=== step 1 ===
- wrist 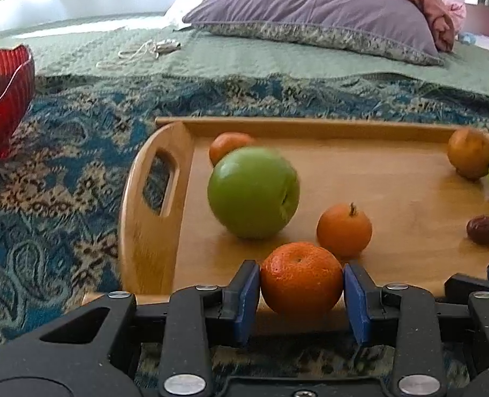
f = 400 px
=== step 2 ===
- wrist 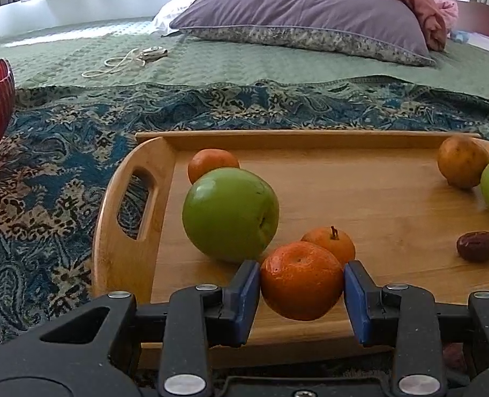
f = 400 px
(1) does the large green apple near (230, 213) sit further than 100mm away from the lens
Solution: yes
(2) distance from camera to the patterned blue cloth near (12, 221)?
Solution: 292mm
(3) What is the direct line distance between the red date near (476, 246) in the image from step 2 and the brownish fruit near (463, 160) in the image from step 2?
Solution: 96mm
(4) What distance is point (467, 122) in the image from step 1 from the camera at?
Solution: 464mm
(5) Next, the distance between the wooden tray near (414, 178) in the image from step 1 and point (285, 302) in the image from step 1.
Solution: 239mm
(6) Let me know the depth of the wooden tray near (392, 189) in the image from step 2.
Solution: 324mm
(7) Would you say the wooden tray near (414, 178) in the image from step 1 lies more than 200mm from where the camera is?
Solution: yes
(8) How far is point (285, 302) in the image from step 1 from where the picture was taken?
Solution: 140mm
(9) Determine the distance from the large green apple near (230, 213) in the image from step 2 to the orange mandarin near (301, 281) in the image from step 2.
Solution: 90mm
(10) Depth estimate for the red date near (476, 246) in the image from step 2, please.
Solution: 233mm
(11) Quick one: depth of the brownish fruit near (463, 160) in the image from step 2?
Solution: 298mm
